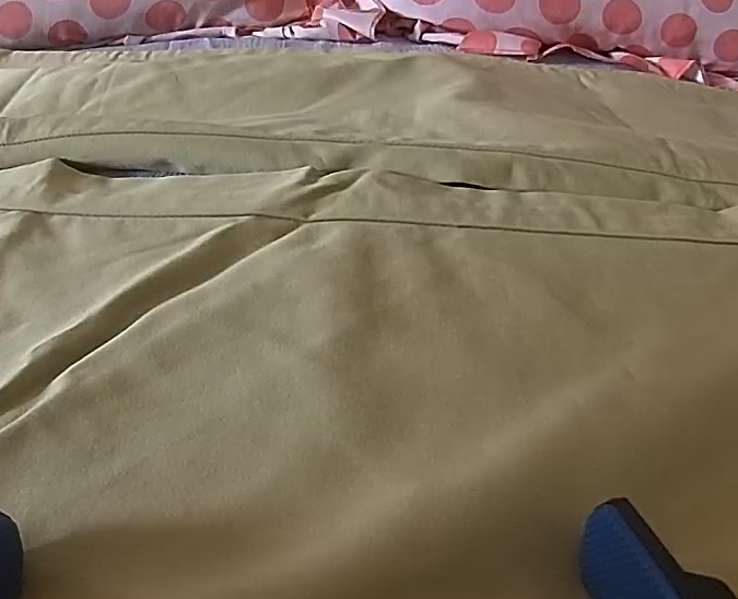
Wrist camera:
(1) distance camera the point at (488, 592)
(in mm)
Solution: It's 108 millimetres away.
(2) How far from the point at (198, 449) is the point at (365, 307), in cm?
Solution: I'd say 6.1 centimetres.
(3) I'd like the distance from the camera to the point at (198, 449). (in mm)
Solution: Maybe 132 millimetres.
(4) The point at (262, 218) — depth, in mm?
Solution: 213 millimetres.
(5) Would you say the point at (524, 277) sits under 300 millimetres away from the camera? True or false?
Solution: True.
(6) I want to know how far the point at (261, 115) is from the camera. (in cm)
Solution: Depth: 29.1 centimetres.
